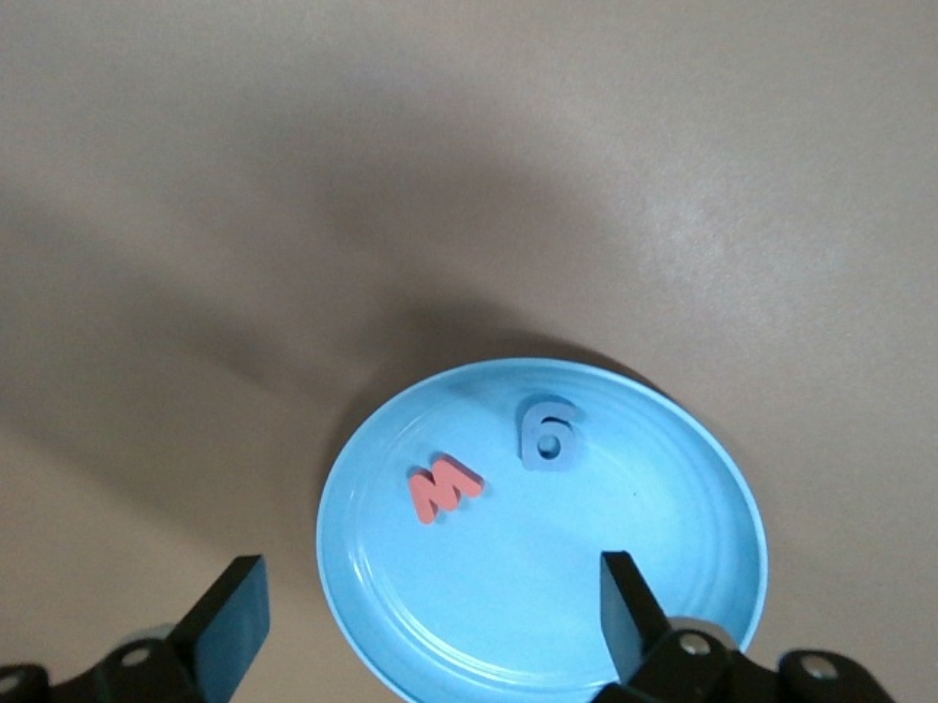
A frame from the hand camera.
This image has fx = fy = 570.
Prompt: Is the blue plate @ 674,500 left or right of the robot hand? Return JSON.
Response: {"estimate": "right"}

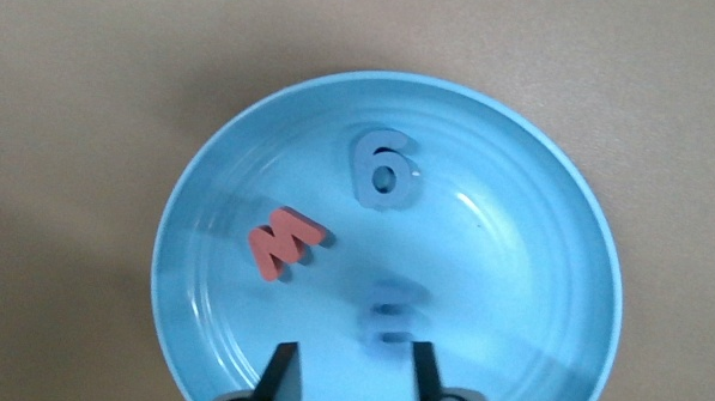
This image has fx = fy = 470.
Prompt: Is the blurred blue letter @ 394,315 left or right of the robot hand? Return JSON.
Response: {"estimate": "right"}

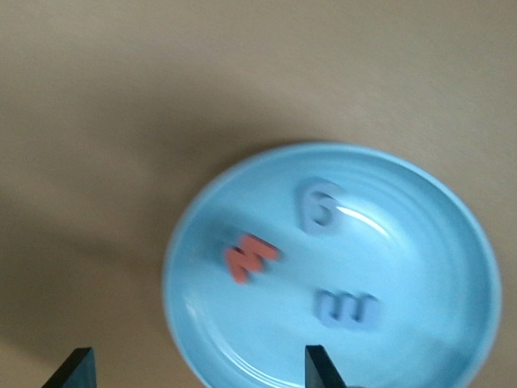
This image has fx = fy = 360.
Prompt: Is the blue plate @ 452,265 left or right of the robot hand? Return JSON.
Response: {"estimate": "right"}

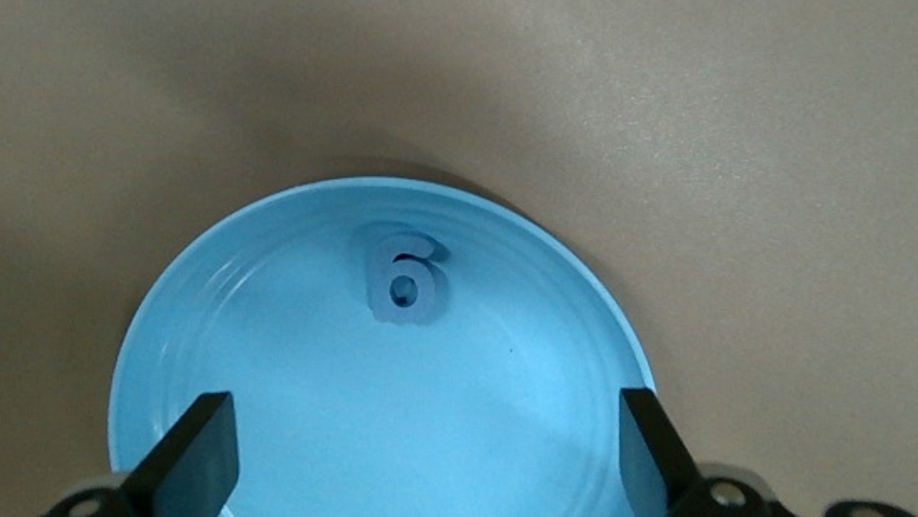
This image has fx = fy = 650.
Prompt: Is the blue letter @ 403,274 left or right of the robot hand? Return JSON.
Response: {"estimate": "left"}

